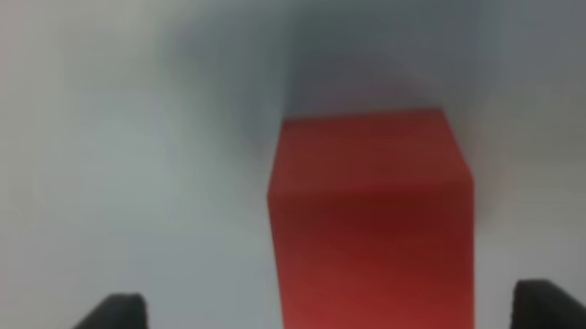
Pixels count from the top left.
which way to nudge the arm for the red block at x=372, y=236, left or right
Right
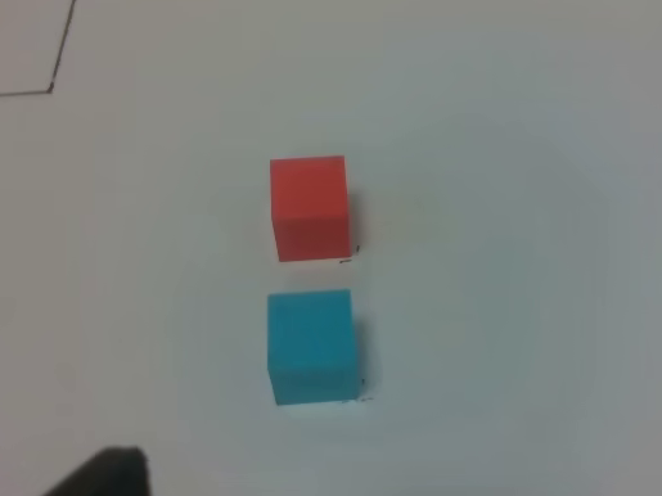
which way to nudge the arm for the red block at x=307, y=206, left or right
Left
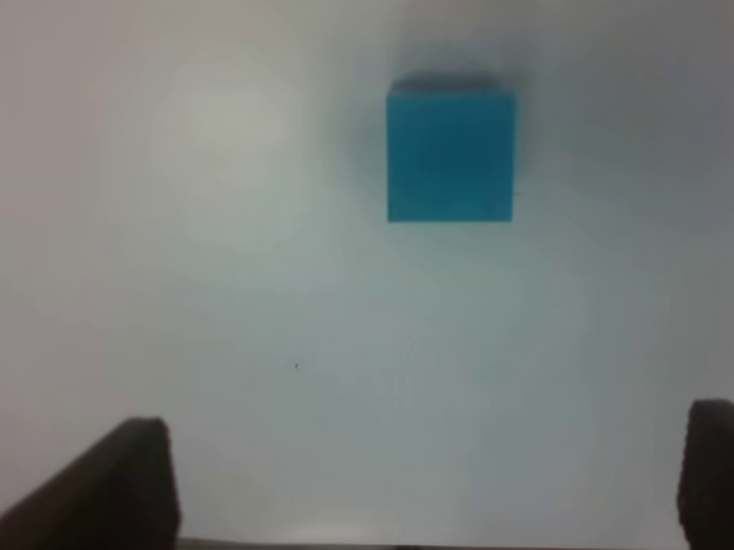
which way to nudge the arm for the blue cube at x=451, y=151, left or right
Right
